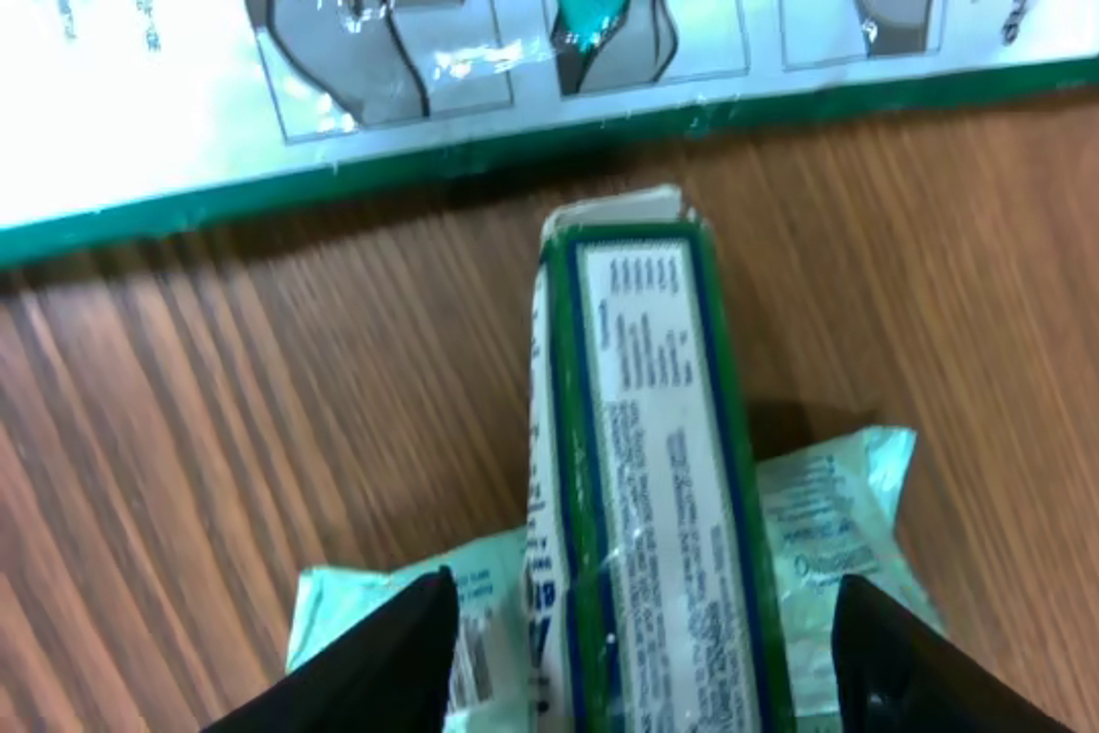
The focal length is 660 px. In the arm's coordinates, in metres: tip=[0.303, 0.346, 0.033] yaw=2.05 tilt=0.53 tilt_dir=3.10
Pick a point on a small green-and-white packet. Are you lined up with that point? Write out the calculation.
Small green-and-white packet: pixel (642, 469)
Going straight down, the gripper lands at: (643, 606)
Offset right in the picture ≈ -0.001 m
Offset up in the picture ≈ 0.021 m
Picture right, in the arm's axes = (cos(yaw), sin(yaw)) = (cos(2.05), sin(2.05)) = (-0.461, 0.887)
Picture up, in the arm's axes = (-sin(yaw), cos(yaw)) = (-0.887, -0.461)
Move = offset right × picture right + offset up × picture up = -0.001 × (-0.461, 0.887) + 0.021 × (-0.887, -0.461) = (-0.018, -0.011) m
Target = tip + move = (0.303, 0.346) + (-0.018, -0.011) = (0.285, 0.335) m
Length of the move = √((-0.018)² + (-0.011)²) = 0.021 m
Lined up (within 0.02 m)? 0.021 ≥ 0.02, so no
